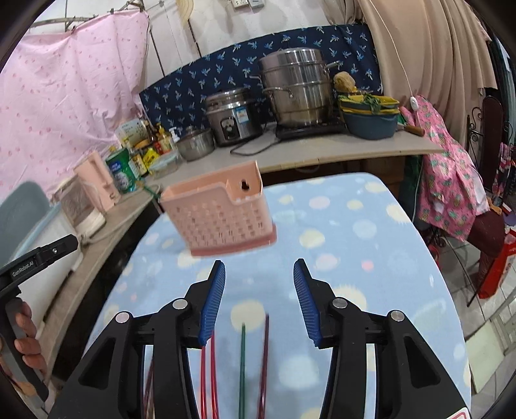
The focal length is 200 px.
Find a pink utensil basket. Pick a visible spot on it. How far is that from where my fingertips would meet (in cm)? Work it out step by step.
Where the fingertips would meet: at (261, 271), depth ≈ 12.9 cm
Pink utensil basket: at (219, 211), depth ≈ 32.9 cm
Ahead = object depth − fingertip depth = 32.9 − 12.9 = 20.0 cm
Right of the fingertips ≈ -6.8 cm
Down from the fingertips ≈ -4.5 cm
Straight-line distance = √(ahead² + right² + down²) = √(20.0² + (-6.8)² + (-4.5)²) = 21.6 cm
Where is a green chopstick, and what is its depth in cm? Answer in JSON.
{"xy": [242, 342], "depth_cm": 23.3}
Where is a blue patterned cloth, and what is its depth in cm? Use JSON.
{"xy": [174, 101], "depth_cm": 100.5}
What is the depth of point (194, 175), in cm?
70.8
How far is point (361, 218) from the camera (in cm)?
35.6
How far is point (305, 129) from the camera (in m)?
0.70
